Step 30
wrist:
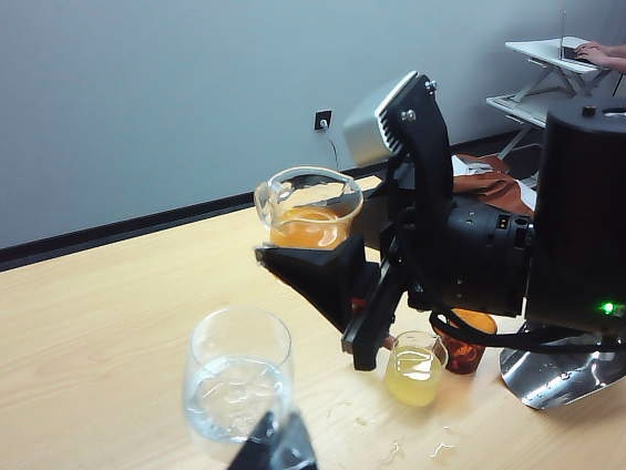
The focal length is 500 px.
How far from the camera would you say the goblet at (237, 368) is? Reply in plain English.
34.0cm or so.
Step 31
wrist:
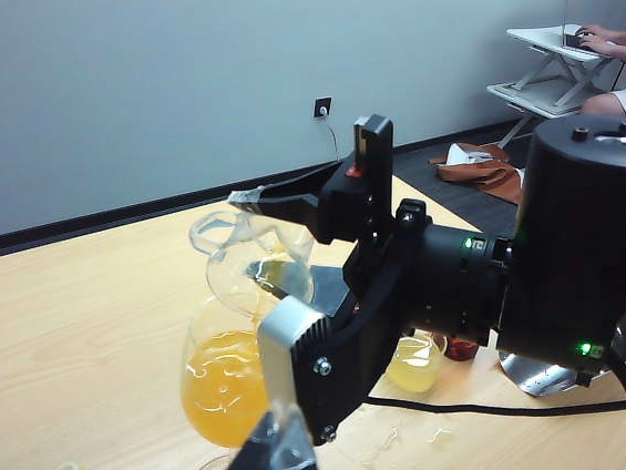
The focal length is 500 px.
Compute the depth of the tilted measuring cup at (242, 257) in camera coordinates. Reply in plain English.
About 28.3cm from the camera.
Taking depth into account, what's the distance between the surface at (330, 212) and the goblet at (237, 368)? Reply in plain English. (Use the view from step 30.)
About 12.3cm.
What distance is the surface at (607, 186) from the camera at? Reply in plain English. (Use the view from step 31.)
It's 19.3cm away.
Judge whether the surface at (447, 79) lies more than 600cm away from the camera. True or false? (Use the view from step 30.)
False.
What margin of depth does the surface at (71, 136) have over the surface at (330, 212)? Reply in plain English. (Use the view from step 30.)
147.1cm behind.
